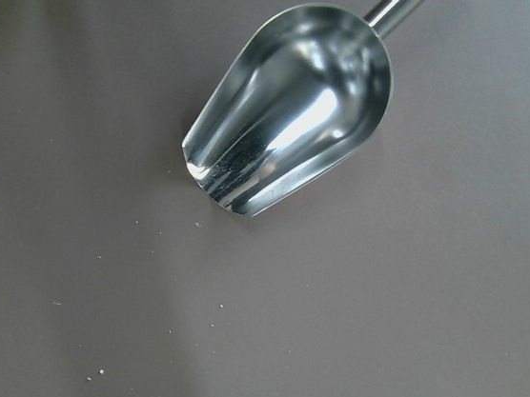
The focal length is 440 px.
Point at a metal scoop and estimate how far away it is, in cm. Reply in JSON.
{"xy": [294, 106], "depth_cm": 28.7}
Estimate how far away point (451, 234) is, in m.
0.320
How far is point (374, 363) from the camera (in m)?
0.328
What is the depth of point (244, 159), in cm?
29.8
